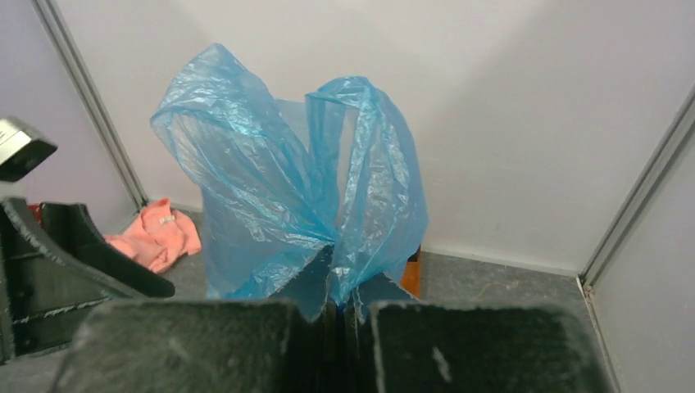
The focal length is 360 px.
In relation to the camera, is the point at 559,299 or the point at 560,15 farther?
the point at 559,299

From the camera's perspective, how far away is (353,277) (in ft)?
0.30

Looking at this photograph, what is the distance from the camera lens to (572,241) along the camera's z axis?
74.8 cm

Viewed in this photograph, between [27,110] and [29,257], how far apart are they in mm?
733

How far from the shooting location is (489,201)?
74.5 centimetres

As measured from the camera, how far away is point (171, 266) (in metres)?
0.82

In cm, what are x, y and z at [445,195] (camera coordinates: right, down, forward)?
(21.5, -0.5, 76.5)

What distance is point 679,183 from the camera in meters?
0.56

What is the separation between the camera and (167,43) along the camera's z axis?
72.9 cm

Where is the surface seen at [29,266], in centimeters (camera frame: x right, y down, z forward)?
(-19.9, 4.3, 22.1)

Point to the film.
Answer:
(288, 189)

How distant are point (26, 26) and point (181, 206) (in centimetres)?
50.3

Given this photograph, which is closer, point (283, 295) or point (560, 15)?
point (283, 295)

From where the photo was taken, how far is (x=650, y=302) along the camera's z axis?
588 millimetres

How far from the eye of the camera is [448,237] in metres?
0.83

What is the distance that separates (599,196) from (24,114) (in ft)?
3.84

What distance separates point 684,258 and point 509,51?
0.41m
